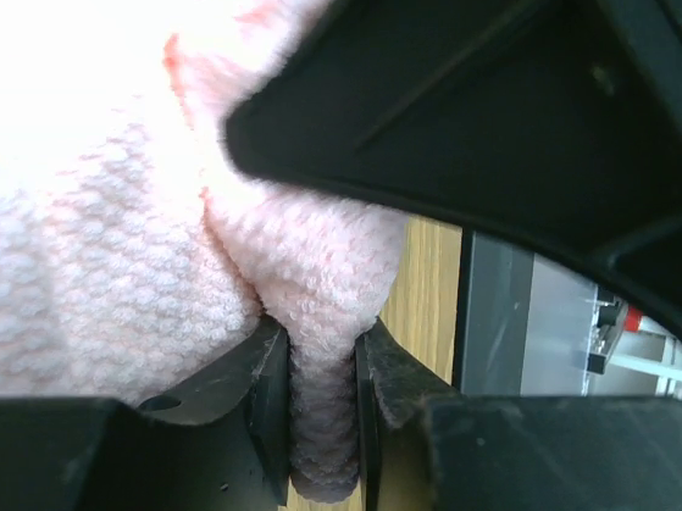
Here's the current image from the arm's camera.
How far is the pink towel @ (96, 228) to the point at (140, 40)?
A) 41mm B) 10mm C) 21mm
A)
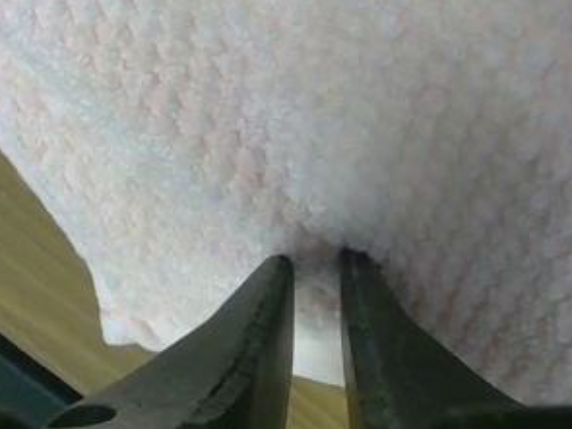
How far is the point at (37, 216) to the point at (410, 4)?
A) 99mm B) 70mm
A)
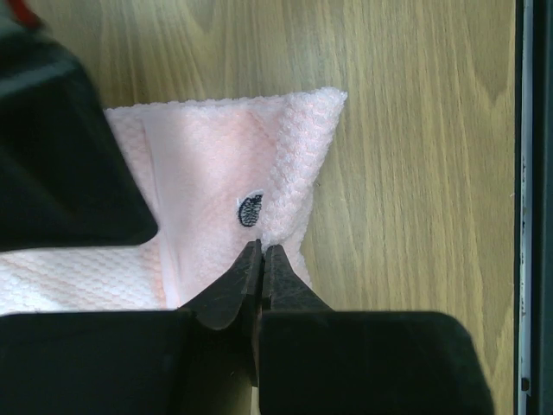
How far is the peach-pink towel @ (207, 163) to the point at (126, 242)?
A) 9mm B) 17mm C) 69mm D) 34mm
C)
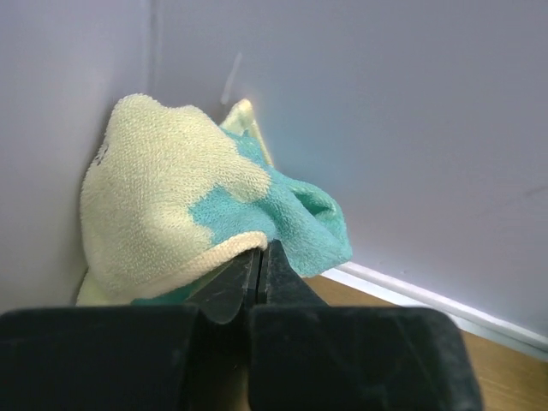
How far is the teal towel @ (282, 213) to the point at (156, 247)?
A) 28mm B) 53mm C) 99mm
B)
